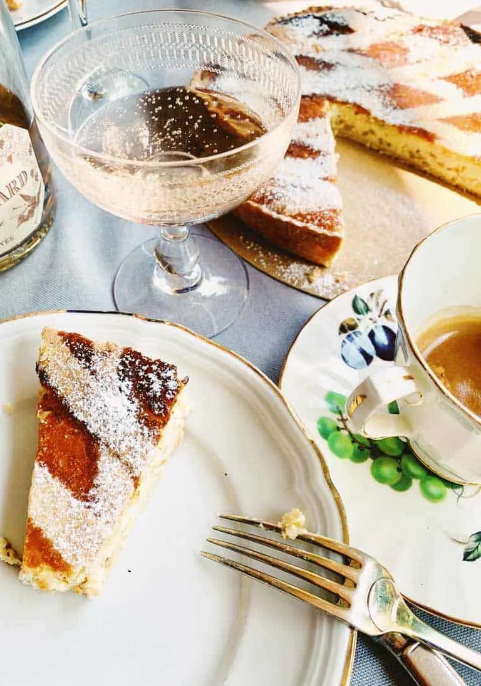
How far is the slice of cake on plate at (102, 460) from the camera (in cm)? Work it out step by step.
Endpoints: (114, 343), (94, 595)
Physical span ≈ 8.4 cm
Span in pixels = √((114 - 94)² + (595 - 343)²) = 253 px
Focal length ≈ 700 px
Depth = focal length × physical span / span in pixels = 700 × 8.4 / 253 = 23.2 cm
